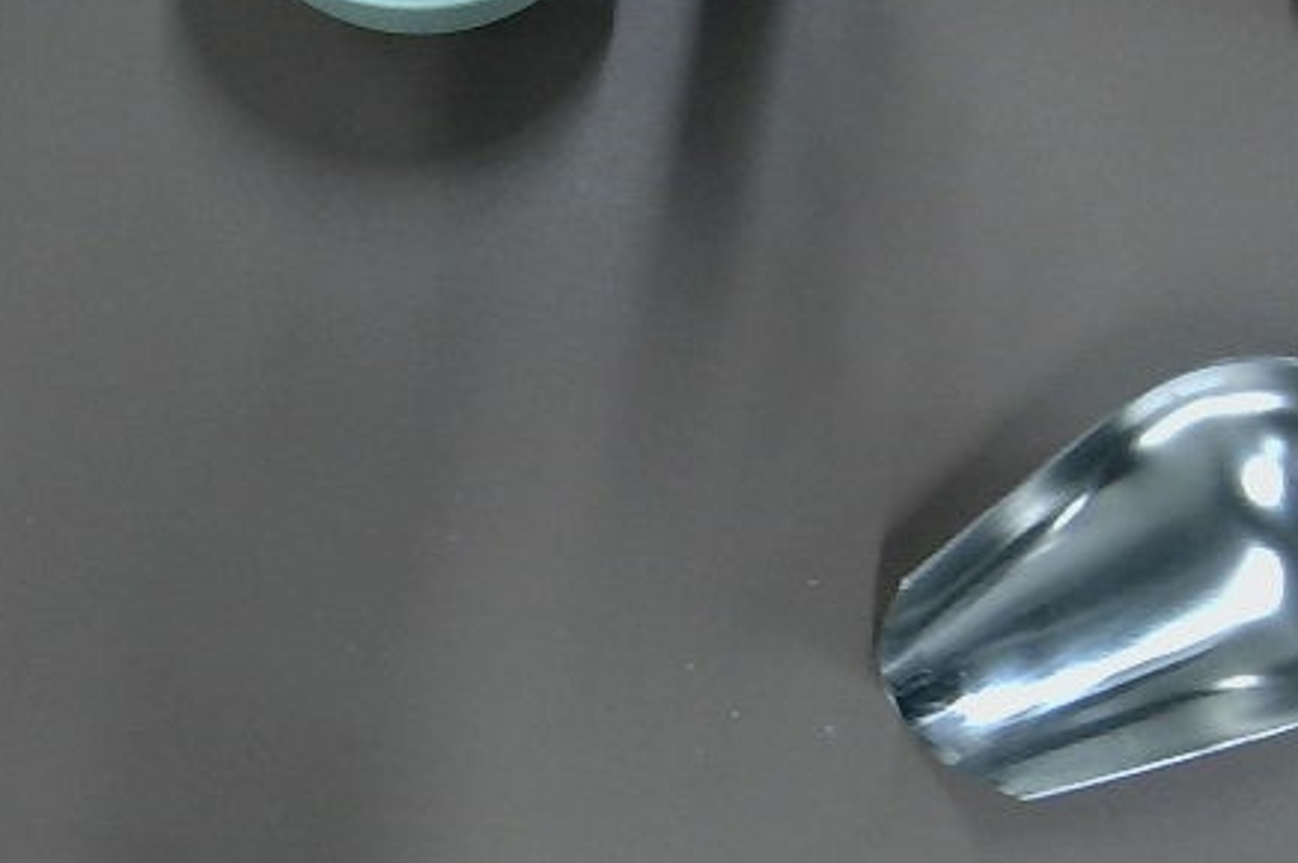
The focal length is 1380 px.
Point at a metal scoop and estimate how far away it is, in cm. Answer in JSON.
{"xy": [1186, 590], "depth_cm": 37.3}
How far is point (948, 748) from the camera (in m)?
0.390
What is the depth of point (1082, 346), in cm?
40.8
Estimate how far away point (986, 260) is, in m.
0.411
